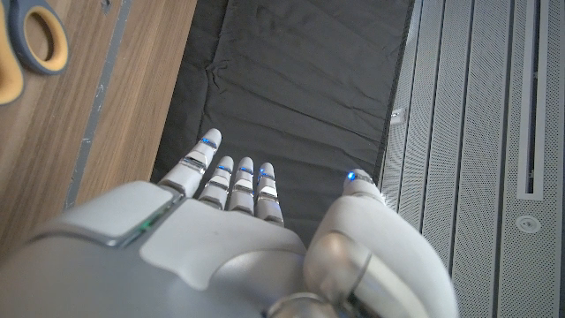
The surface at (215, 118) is 10 cm above the table.
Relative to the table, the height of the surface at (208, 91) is 7 cm.
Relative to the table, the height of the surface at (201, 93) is 5 cm.
